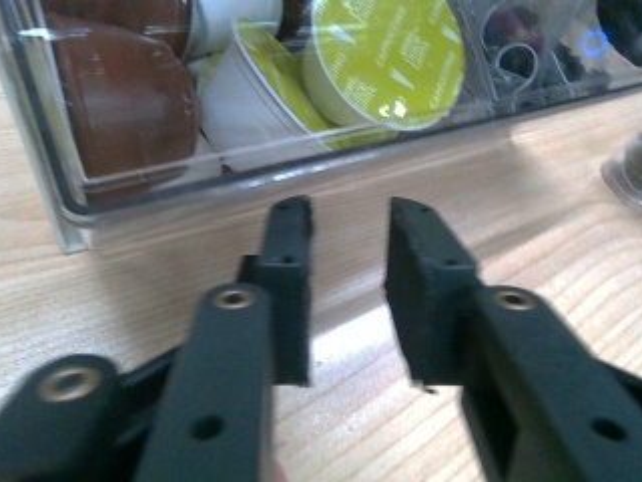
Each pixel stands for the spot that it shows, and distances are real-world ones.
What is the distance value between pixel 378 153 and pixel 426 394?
0.319 feet

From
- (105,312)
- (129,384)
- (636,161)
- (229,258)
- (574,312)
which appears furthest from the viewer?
(636,161)

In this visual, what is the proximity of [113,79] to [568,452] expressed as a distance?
105 mm

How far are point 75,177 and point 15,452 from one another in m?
0.05

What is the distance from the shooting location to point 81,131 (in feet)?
0.28

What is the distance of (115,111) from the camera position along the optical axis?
0.304 feet

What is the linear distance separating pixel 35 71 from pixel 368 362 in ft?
0.45

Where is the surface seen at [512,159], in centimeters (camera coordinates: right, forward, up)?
(11.8, 26.7, 5.0)

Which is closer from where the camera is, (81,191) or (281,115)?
(81,191)

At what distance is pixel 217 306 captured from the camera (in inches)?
2.95

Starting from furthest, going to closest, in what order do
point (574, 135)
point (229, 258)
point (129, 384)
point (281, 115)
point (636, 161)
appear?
point (574, 135), point (636, 161), point (229, 258), point (281, 115), point (129, 384)

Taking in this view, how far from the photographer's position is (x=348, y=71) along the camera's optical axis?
0.389 feet

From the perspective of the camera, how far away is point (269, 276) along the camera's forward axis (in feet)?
0.27

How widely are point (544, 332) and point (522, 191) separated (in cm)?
20.6

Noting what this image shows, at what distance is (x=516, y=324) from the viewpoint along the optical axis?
0.226 ft

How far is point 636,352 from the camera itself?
208 mm

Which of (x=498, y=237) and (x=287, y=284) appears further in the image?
(x=498, y=237)

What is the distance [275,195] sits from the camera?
0.20 metres

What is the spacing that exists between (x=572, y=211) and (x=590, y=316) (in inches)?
2.77

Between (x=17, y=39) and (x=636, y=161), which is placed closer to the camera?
(x=17, y=39)

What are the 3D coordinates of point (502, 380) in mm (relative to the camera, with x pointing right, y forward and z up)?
(27, 64, -21)

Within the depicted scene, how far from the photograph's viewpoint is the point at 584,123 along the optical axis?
317 millimetres

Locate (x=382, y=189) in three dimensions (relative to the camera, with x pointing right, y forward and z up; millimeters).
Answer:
(31, 221, 26)
